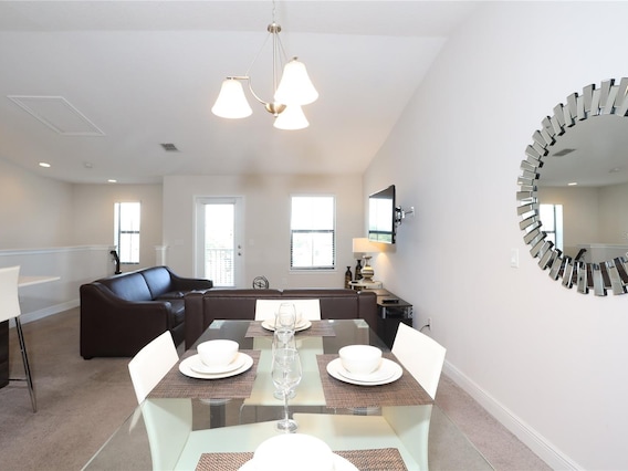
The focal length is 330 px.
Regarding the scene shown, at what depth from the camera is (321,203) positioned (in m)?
6.40

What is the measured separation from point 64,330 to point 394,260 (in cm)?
429

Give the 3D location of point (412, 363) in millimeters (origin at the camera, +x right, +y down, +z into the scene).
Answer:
(420, 543, 1406)

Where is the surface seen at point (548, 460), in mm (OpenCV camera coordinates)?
(1238, 1187, 1760)

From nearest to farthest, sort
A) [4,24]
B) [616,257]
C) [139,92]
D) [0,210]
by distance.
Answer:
[616,257]
[4,24]
[139,92]
[0,210]

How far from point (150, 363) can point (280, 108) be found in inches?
55.2

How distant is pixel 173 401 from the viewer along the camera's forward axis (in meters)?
1.03

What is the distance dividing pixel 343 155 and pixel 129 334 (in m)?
3.93

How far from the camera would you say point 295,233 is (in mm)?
6314

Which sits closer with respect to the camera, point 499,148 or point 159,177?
point 499,148

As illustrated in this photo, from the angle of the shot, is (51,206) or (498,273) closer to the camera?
(498,273)

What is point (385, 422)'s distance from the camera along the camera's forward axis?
4.11ft

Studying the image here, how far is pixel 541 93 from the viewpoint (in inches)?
73.3

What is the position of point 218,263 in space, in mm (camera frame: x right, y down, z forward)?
(-1828, 536, 6225)

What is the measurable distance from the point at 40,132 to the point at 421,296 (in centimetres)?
532

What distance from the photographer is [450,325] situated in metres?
2.85

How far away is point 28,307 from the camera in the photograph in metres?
4.38

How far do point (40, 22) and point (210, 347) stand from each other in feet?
10.6

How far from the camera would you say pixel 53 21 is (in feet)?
8.69

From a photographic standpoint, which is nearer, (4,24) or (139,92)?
(4,24)

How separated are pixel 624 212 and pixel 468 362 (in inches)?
61.6

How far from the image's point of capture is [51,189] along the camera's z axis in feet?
21.2

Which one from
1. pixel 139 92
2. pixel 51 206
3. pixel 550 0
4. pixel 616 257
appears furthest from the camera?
pixel 51 206
